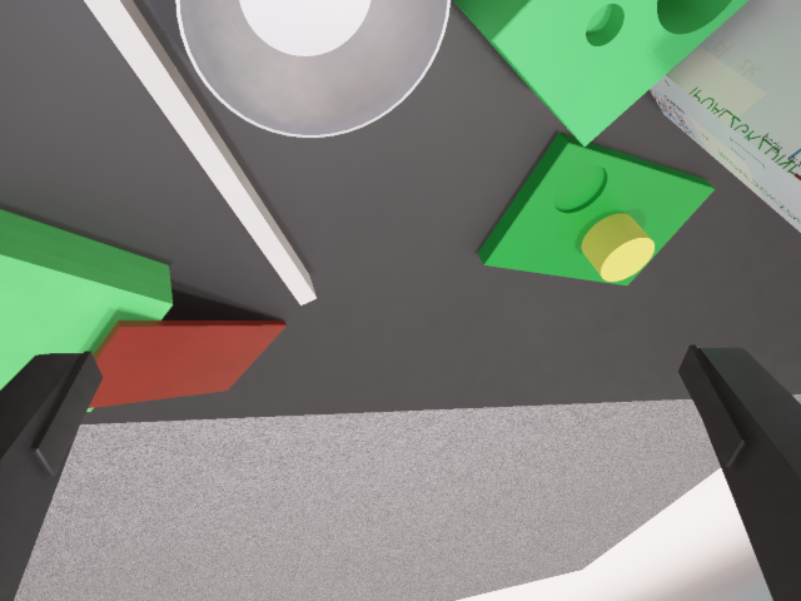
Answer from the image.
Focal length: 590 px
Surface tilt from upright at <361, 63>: 53 deg
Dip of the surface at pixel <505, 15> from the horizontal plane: 89 deg
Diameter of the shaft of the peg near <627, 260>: 4 cm
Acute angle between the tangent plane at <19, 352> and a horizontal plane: 0 deg
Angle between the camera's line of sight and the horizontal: 39 deg
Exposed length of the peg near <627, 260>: 2 cm
